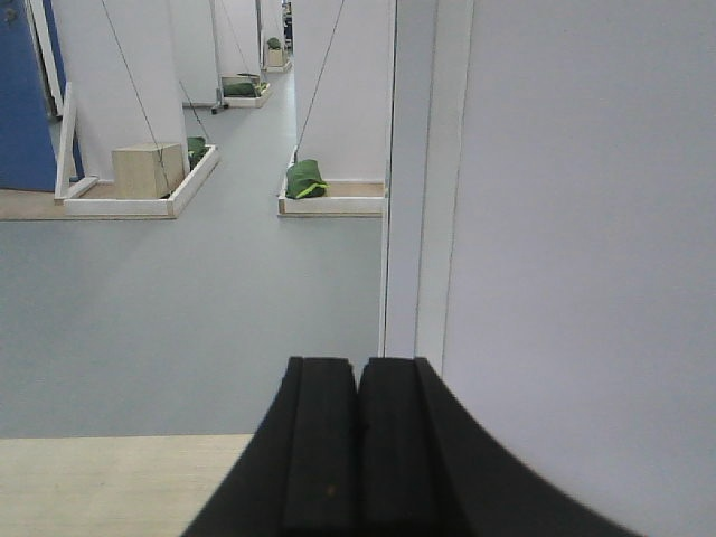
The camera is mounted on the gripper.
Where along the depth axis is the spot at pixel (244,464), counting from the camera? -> Roughly 3 inches
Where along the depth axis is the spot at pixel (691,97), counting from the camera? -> Roughly 19 inches
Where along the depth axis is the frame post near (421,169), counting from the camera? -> Roughly 19 inches
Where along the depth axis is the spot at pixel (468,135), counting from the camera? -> Roughly 19 inches
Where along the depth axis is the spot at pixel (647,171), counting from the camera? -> Roughly 20 inches
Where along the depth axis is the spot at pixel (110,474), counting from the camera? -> Roughly 50 inches
